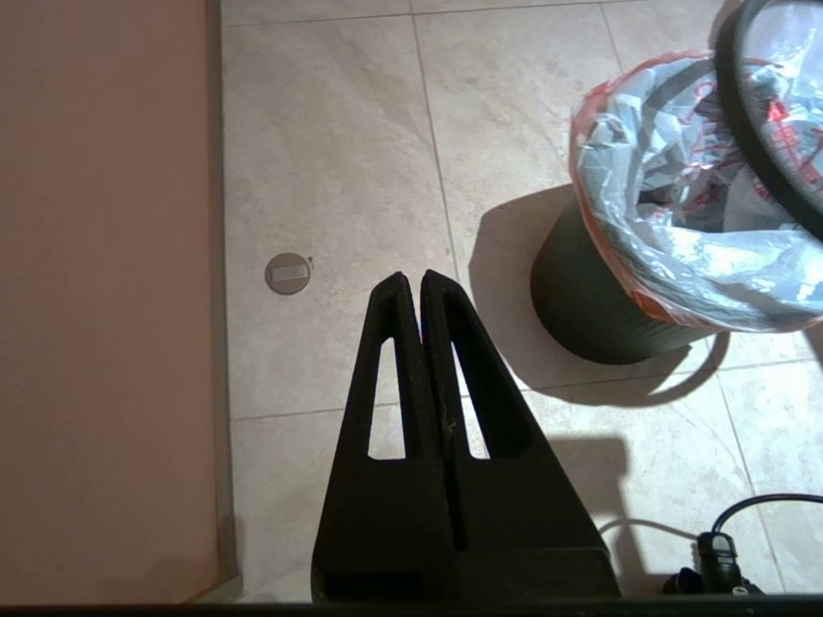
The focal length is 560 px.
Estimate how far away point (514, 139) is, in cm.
82.9
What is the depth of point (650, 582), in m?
0.608
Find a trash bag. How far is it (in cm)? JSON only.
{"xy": [717, 264], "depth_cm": 43.1}
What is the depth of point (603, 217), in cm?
43.9
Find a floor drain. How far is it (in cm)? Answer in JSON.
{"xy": [286, 268], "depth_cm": 73.1}
